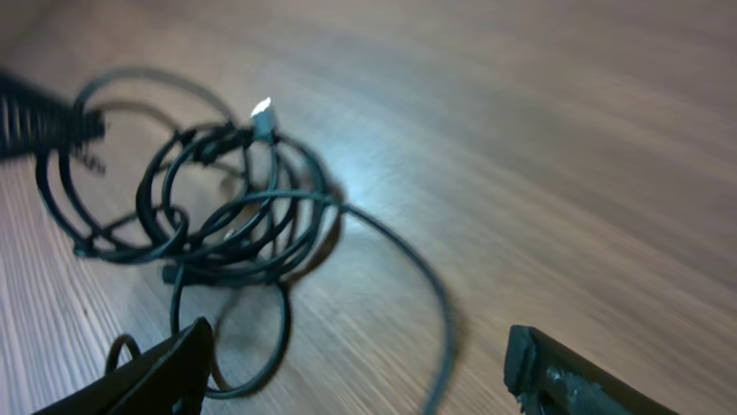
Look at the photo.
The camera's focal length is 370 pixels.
in the picture how much farther away the point at (187, 76) is than the point at (554, 243)
1. 7.2 inches
2. 12.6 inches
Answer:
1. 7.2 inches
in the picture how much farther away the point at (92, 303) is than the point at (439, 238)
1. 1.2 inches
2. 2.9 inches
3. 1.9 inches
4. 0.8 inches
Answer:
2. 2.9 inches
in the picture how much farther away the point at (366, 43) is than the point at (699, 149)
1. 7.5 inches
2. 3.0 inches
3. 1.9 inches
4. 4.8 inches
Answer:
4. 4.8 inches
How far does the point at (147, 83) lie from the point of view of this shot?
1. 8.0 inches
2. 16.5 inches
3. 33.9 inches
Answer:
2. 16.5 inches
